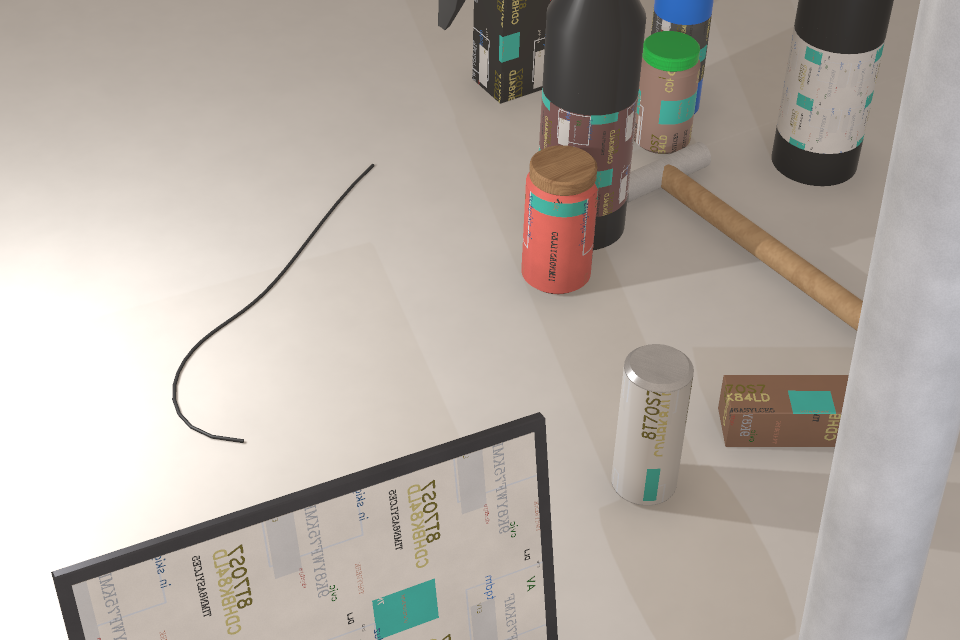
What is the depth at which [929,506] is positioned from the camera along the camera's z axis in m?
0.833

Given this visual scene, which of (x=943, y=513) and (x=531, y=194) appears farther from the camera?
(x=531, y=194)

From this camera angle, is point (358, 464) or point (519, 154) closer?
point (358, 464)

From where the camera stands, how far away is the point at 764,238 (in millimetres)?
1499

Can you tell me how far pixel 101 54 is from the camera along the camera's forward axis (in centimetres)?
176.3

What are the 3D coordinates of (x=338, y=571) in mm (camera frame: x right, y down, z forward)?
(-92, 164, 1033)

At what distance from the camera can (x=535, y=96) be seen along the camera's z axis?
1719 millimetres

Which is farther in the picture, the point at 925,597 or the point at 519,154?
the point at 519,154

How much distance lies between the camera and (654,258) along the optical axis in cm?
151.3

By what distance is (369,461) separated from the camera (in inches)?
51.36

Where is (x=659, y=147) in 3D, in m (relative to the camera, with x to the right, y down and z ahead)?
(0.184, -0.177, 1.631)

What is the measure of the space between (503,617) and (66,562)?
0.349 meters

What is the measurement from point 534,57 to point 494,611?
0.760 m

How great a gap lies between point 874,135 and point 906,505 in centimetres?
92.2

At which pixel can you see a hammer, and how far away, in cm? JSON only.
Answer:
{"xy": [740, 228], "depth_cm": 151.5}

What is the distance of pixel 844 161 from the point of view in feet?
5.226

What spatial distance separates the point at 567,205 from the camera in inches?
54.93

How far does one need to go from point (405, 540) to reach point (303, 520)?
7.9 centimetres
